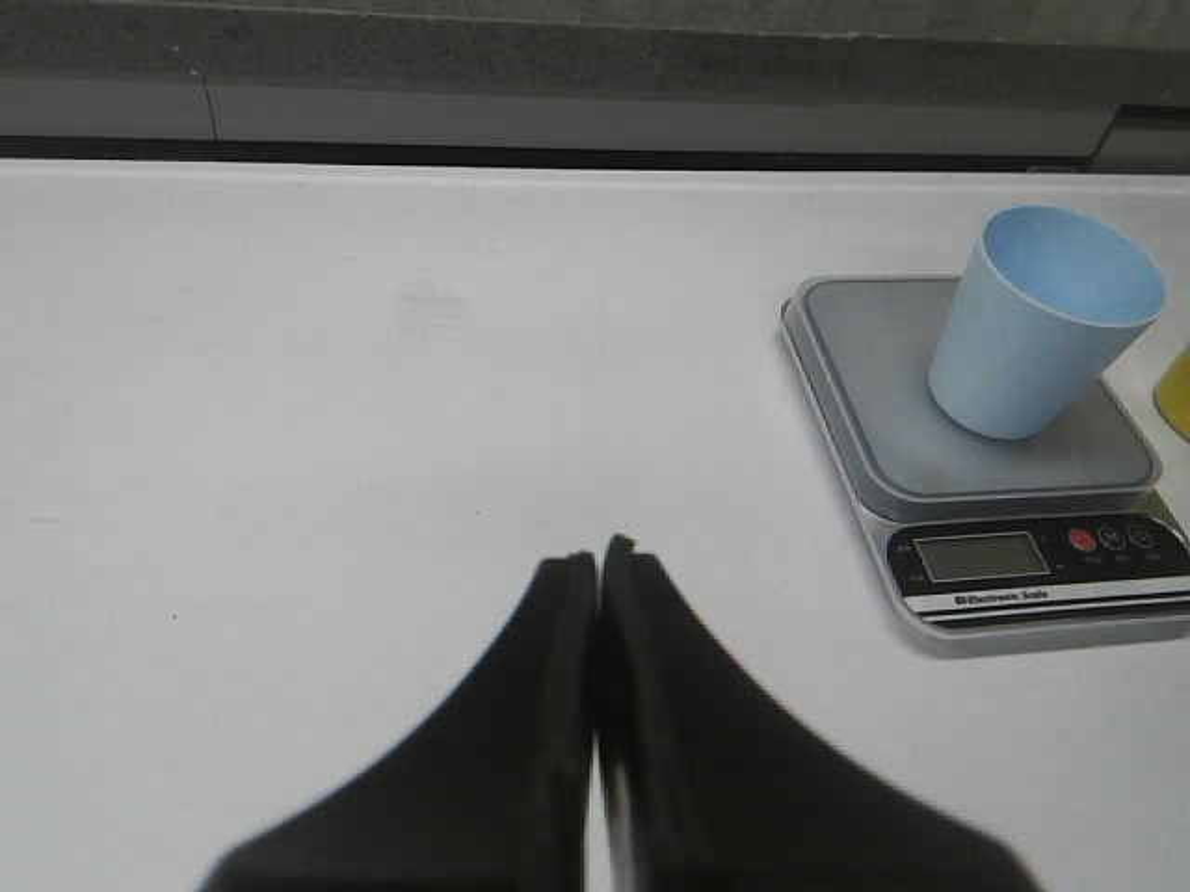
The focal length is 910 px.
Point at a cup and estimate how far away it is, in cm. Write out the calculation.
Pixel: (993, 381)
Edge pixels: (997, 437), (1093, 220)
Size in the image = sqrt((1093 - 997)^2 + (437 - 220)^2) = 237 px
Real size: about 10.0 cm
Distance = focal length * real size / size in the image = 910 * 10.0 / 237 = 38.4 cm
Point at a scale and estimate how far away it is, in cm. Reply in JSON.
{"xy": [1047, 530], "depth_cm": 40.2}
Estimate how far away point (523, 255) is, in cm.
52.5
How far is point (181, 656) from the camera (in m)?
0.343
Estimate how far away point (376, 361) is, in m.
0.457
